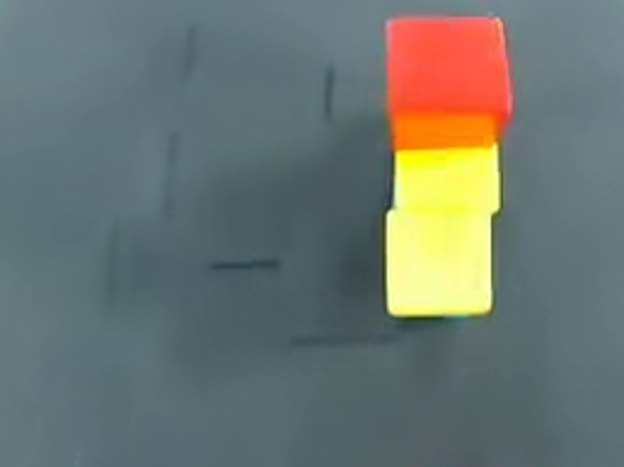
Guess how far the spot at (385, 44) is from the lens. Its depth is about 10.2 inches.
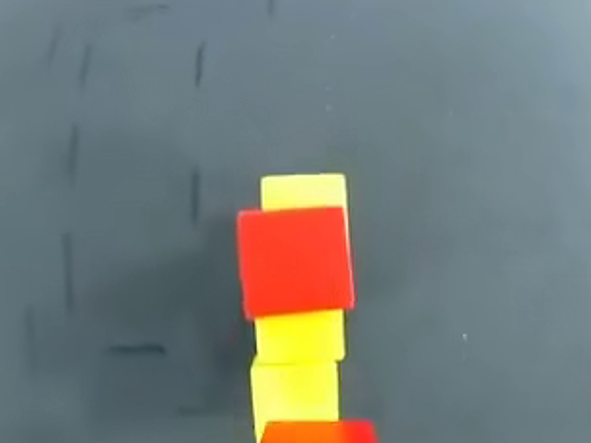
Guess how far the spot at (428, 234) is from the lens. Its depth is about 9.4 inches.
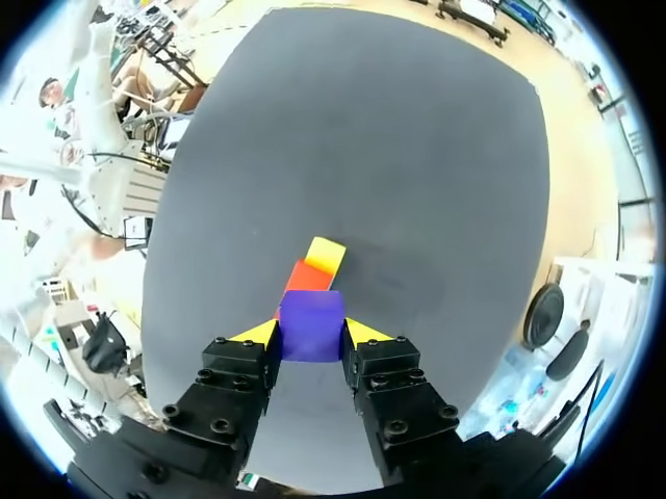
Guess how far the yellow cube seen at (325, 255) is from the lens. Its depth is about 7.6 inches.
